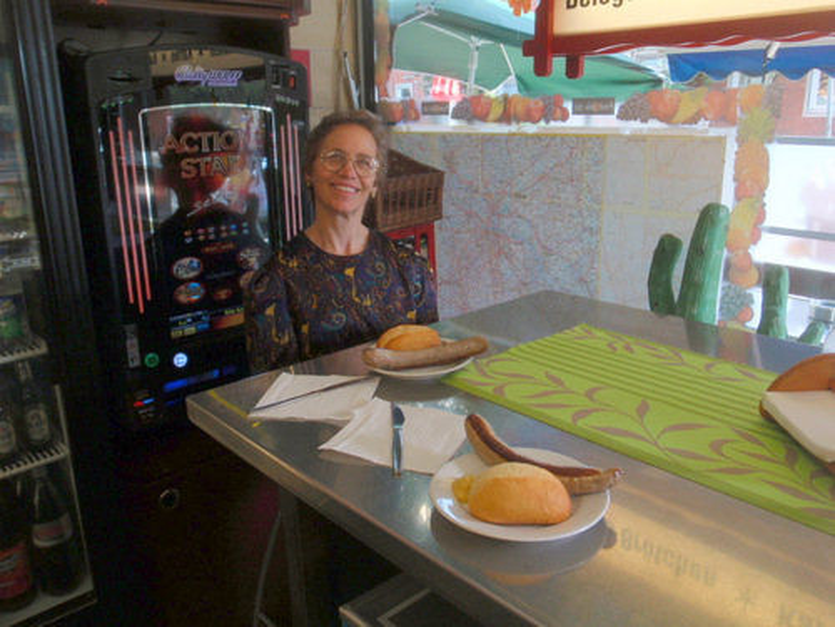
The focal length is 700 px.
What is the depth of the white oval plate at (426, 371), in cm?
152.5
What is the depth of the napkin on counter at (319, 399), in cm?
143.0
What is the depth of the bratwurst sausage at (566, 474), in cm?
105.9
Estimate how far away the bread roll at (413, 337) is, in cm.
162.2
